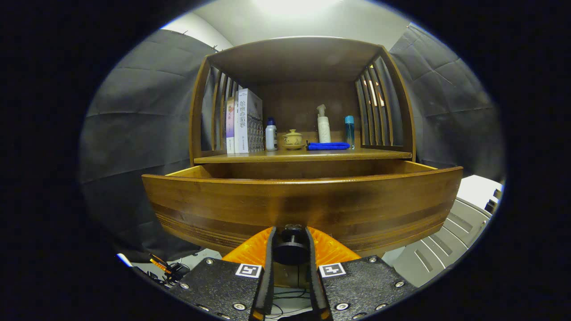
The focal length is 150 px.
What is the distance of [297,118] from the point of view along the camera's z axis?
0.597 meters

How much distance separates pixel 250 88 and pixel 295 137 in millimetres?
386

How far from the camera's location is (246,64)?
1.210ft

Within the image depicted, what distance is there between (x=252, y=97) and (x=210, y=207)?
448mm

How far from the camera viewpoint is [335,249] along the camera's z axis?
3.49 inches

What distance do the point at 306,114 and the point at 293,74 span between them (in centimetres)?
21.2

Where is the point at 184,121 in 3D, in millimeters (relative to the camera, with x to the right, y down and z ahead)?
(-703, -345, 765)

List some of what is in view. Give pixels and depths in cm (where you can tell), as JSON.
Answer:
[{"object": "cabinet", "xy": [303, 102], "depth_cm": 58.2}, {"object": "lidded yellow pot", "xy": [292, 139], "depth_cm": 49.7}, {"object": "drawer", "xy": [303, 203], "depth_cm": 13.6}, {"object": "blue cap", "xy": [271, 121], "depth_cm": 49.6}, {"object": "countertop", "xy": [303, 155]}, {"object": "folded blue cloth", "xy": [328, 146], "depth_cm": 44.4}]

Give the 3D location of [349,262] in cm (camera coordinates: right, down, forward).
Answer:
(3.6, 6.5, 6.2)

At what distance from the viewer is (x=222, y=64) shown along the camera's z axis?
335 mm

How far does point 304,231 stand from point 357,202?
6.1 centimetres

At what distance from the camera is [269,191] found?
140 mm

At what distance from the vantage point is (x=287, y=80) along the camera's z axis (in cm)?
54.4

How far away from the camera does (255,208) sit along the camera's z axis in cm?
14.3

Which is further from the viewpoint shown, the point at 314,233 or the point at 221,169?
the point at 221,169

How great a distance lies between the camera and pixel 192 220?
157mm

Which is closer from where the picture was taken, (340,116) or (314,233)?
(314,233)

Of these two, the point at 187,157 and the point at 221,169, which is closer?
the point at 221,169
